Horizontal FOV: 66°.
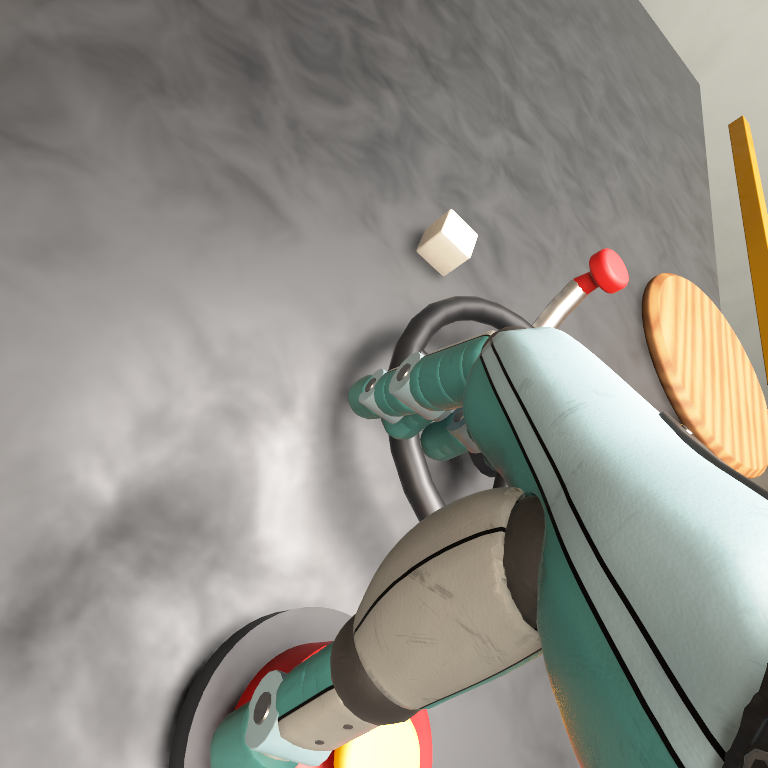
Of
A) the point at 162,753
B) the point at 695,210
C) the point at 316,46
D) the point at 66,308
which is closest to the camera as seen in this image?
the point at 162,753

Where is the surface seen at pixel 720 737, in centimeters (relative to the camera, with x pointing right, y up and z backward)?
(3.5, -3.7, -6.1)

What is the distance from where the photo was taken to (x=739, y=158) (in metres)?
1.256

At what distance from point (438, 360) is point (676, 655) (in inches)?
4.18

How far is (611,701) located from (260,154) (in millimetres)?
370

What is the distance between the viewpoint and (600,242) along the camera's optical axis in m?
0.659

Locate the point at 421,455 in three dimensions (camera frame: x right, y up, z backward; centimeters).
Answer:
(1.9, -3.6, -29.8)

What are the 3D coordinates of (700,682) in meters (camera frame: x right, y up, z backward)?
(0.035, -0.033, -0.065)

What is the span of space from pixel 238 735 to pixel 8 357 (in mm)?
181

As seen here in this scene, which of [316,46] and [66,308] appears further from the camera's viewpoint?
[316,46]

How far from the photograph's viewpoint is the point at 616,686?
0.070 metres

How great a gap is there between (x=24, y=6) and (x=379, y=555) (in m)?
0.341

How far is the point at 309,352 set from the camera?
34.0 centimetres

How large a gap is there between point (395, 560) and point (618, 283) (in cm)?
33.5

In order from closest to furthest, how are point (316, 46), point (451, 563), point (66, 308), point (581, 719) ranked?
point (581, 719) < point (451, 563) < point (66, 308) < point (316, 46)

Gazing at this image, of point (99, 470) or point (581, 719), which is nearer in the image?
point (581, 719)

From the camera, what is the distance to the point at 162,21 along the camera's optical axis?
363 millimetres

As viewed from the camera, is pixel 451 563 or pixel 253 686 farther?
pixel 253 686

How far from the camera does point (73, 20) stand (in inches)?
12.65

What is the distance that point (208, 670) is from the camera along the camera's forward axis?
0.237 meters

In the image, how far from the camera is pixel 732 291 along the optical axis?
266.5 cm

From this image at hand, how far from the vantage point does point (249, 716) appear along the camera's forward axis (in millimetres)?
141
